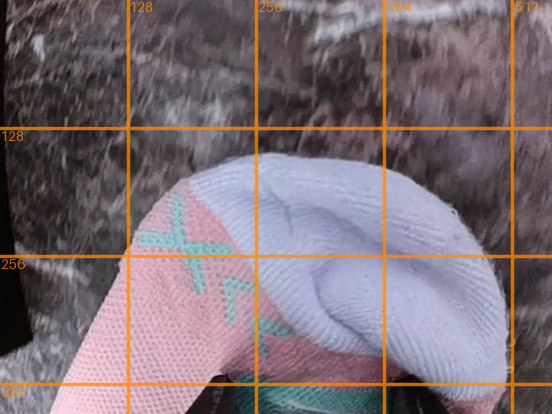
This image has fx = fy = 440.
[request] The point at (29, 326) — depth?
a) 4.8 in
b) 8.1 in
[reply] a
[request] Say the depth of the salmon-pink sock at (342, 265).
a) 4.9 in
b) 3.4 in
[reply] b
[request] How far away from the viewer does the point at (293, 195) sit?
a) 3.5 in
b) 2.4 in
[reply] a
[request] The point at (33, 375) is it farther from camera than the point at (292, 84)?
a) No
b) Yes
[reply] b
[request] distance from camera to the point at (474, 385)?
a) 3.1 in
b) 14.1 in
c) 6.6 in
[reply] a
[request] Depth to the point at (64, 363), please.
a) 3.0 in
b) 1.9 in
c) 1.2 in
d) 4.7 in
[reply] d
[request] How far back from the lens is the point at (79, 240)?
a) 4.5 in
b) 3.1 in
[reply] a
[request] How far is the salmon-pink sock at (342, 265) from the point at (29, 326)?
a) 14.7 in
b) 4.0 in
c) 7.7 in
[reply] b
